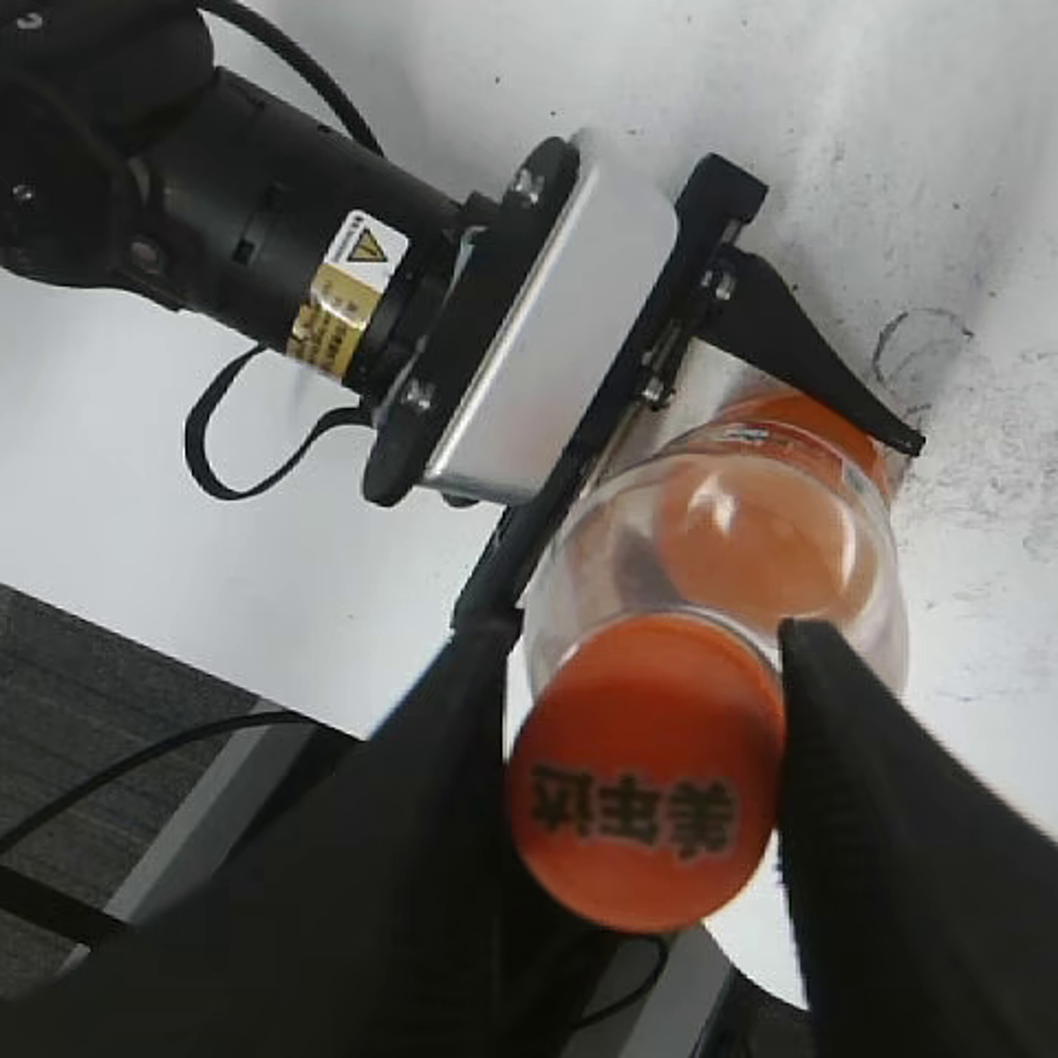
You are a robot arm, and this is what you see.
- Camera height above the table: 34 cm
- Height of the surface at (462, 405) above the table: 15 cm
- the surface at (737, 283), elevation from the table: 6 cm
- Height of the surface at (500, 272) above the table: 14 cm
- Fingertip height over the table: 22 cm
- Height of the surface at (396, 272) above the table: 10 cm
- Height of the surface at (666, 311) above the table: 7 cm
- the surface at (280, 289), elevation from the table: 11 cm
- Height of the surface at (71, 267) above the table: 12 cm
